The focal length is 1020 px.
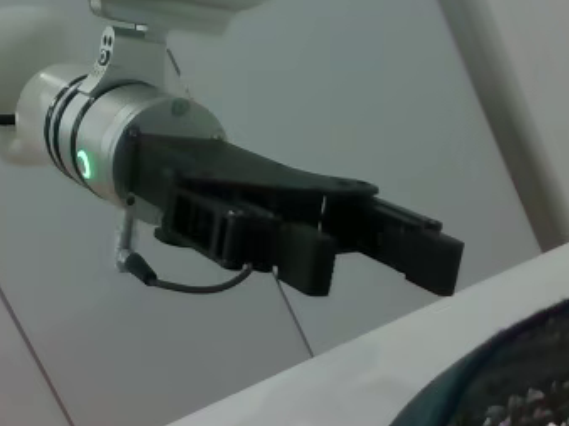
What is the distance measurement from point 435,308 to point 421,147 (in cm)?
77.3

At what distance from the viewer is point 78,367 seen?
1.62 meters

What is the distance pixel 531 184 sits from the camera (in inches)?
58.78

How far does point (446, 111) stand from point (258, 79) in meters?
0.28

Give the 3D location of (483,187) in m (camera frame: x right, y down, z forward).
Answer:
(0.302, -0.039, 1.565)

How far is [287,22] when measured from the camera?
4.856 feet

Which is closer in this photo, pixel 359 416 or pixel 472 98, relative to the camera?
pixel 359 416

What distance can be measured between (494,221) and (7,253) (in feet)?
2.46

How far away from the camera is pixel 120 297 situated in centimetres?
160.2

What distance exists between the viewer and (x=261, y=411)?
2.449 feet

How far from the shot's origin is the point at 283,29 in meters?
1.48

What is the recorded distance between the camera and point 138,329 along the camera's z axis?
161.9 centimetres

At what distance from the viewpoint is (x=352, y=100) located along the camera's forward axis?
151.8 cm

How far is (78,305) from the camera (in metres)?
1.59

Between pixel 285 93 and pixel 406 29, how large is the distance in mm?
200

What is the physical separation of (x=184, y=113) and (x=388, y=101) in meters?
0.99

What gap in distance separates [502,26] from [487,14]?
40mm

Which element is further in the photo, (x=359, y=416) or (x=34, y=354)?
(x=34, y=354)

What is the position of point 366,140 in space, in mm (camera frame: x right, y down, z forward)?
(123, -109, 1538)

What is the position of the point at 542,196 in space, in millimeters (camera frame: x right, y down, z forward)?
(364, -25, 1466)

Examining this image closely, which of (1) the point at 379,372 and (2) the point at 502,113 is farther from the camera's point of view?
(2) the point at 502,113
